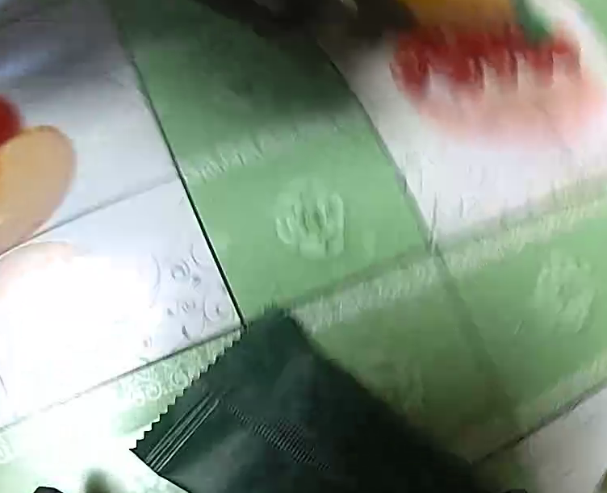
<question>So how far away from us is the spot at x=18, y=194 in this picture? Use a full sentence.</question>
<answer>The range from the camera to the spot at x=18, y=194 is 6.3 inches.</answer>
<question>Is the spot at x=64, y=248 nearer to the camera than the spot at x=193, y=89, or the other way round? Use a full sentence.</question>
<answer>In the depth comparison of the spot at x=193, y=89 and the spot at x=64, y=248, the closer one is the spot at x=64, y=248.</answer>
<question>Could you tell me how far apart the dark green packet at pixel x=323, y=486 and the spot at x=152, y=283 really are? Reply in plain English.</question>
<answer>Straight-line distance, the dark green packet at pixel x=323, y=486 to the spot at x=152, y=283: 3.3 inches.</answer>
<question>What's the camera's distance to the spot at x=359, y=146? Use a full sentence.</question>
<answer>In camera coordinates, the spot at x=359, y=146 has a depth of 7.1 inches.</answer>
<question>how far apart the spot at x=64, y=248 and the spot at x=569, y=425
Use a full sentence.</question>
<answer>Going straight from the spot at x=64, y=248 to the spot at x=569, y=425 covers 7.7 inches.</answer>
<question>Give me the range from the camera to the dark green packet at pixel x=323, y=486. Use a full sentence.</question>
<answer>Along the camera's viewing axis, the dark green packet at pixel x=323, y=486 is 5.5 inches out.</answer>
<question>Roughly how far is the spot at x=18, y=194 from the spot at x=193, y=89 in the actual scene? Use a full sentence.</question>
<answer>The straight-line distance between the spot at x=18, y=194 and the spot at x=193, y=89 is 3.0 inches.</answer>
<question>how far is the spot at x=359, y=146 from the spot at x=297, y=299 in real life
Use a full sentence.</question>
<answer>The 3D distance between the spot at x=297, y=299 and the spot at x=359, y=146 comes to 2.5 inches.</answer>
